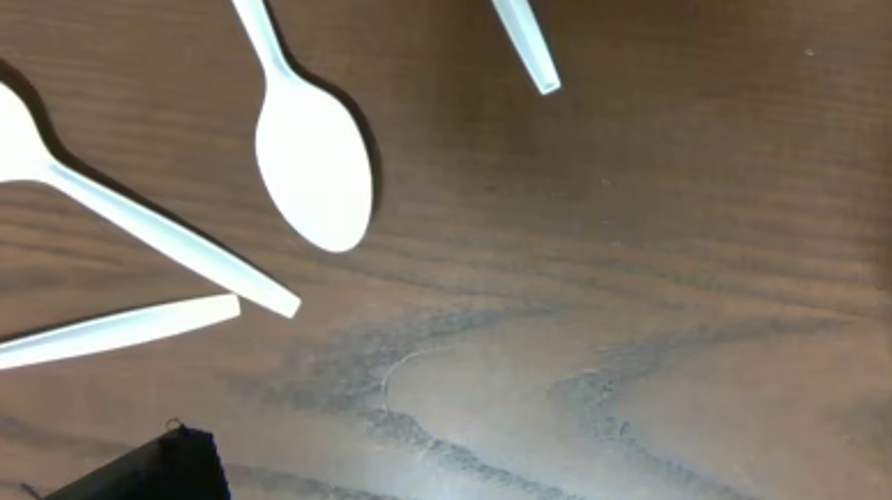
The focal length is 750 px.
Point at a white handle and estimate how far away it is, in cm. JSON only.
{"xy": [155, 229], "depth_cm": 27.4}
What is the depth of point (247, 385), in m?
0.276
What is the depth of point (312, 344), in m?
0.277
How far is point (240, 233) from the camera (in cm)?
27.6
